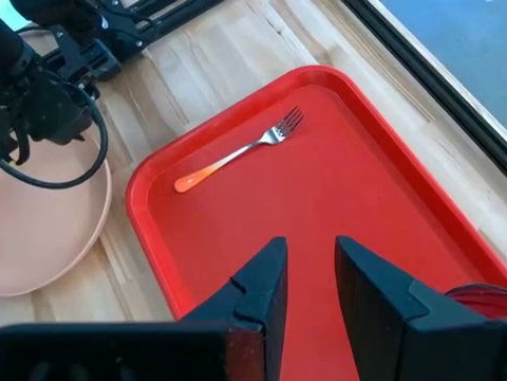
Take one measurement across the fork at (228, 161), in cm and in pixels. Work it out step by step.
True size ≈ 20.2 cm
Edges: (179, 191), (302, 116)
Apparent size = √((302 - 179)² + (191 - 116)²) = 144 px
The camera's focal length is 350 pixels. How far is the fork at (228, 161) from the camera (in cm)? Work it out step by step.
Depth = focal length · true size / apparent size = 350 · 20.2 / 144 = 49.1 cm
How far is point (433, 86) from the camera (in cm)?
46.8
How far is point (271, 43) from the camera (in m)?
0.538
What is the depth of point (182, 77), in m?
0.541
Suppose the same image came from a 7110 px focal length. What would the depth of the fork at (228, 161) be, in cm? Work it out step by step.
Depth = focal length · true size / apparent size = 7110 · 20.2 / 144 = 997.4 cm
